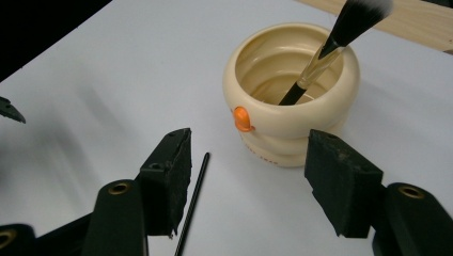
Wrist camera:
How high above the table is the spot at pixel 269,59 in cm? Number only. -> 6.1
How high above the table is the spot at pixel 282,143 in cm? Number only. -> 6.0
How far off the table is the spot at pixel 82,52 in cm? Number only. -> 0.0
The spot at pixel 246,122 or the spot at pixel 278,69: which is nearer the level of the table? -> spot at pixel 278,69
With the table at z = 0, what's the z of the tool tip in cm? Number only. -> 12.8
